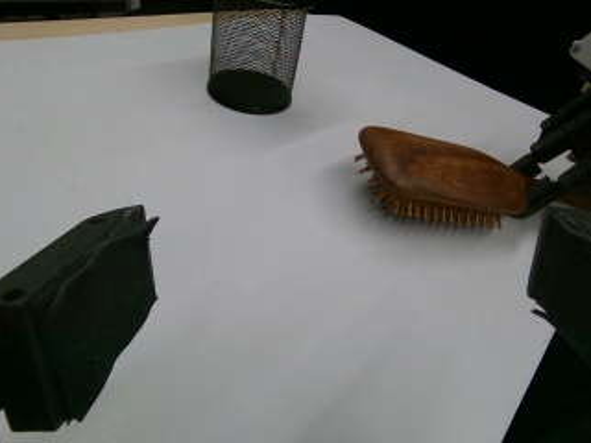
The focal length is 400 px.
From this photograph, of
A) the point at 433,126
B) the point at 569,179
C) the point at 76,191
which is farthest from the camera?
the point at 433,126

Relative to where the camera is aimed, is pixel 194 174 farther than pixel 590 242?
Yes

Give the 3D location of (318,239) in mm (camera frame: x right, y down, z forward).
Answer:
(16, 12, 268)

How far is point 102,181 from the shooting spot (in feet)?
0.879

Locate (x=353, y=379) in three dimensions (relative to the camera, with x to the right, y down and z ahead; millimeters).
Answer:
(29, 79, 198)

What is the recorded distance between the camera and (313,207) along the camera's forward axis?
0.291 metres

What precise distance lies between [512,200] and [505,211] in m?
0.011

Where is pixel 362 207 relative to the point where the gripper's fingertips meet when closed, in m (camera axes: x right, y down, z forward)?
(0.036, -0.012, 0.192)

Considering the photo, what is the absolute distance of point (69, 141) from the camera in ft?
0.958

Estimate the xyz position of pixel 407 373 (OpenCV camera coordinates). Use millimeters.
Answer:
(58, 79, 206)

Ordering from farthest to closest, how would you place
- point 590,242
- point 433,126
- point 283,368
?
1. point 433,126
2. point 283,368
3. point 590,242

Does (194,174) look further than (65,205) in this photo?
Yes

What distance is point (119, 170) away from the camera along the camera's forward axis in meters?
0.279

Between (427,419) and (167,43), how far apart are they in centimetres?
44.8

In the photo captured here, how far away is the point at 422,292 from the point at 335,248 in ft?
0.204

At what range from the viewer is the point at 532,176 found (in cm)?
33.2

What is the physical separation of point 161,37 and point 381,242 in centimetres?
36.1

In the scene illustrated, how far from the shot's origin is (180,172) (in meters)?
0.292

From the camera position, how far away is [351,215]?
0.294 meters

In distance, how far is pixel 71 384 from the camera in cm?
6.7

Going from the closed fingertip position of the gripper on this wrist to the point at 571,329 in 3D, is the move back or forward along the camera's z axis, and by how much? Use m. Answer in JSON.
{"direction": "back", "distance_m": 0.033}

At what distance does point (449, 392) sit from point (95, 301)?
0.188 metres

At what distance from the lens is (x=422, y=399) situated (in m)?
0.196

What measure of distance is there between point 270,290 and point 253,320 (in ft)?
0.072

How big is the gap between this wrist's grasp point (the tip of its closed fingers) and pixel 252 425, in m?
0.112

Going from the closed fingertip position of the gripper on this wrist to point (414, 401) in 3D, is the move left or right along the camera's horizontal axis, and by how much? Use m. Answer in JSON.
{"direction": "right", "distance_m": 0.044}

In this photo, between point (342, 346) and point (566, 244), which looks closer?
point (566, 244)
